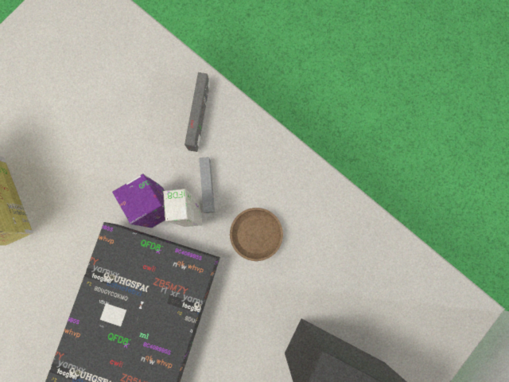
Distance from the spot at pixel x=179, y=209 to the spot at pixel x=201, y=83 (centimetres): 18.5
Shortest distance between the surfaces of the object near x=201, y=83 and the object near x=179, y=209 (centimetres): 6.5
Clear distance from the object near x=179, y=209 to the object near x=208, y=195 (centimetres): 0.5
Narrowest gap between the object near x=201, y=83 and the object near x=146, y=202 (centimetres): 5.7
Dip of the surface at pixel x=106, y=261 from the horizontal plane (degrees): 0
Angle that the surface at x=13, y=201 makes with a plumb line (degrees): 0
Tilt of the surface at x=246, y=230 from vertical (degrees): 90
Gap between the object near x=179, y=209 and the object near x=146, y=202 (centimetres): 0.8
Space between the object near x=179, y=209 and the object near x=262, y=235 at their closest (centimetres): 3.6
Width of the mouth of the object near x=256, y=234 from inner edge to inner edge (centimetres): 5.9
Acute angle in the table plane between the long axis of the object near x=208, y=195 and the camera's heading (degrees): 8
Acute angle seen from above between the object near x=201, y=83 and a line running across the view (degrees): 81
